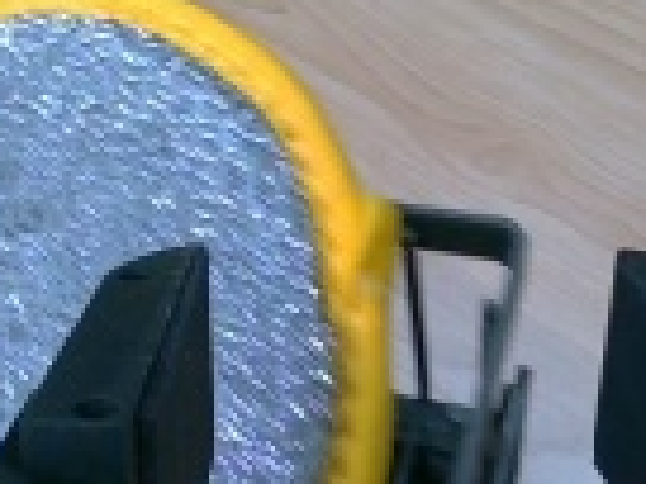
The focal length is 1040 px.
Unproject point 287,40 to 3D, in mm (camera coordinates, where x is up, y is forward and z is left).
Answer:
(69, 361, 12)

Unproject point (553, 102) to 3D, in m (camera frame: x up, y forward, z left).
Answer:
(0.044, 0.327, -0.072)

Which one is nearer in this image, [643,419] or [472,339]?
[643,419]

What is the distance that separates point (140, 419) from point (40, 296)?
9.5 centimetres

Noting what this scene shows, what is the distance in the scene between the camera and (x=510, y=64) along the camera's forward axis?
339 mm

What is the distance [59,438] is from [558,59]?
29.1 cm

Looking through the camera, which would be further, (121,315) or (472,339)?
(472,339)

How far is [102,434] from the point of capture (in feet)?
0.239

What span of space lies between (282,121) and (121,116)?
0.025 m

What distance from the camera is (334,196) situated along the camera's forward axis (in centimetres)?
15.5

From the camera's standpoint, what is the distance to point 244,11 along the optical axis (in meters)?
0.374

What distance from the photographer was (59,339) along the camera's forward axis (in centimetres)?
16.5

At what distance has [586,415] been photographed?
258 mm

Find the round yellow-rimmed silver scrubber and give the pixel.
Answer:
[68,320]

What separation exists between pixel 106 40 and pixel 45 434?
3.83 inches

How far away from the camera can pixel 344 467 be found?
0.507ft

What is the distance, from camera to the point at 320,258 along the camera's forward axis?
0.153 meters

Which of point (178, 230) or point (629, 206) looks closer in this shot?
point (178, 230)
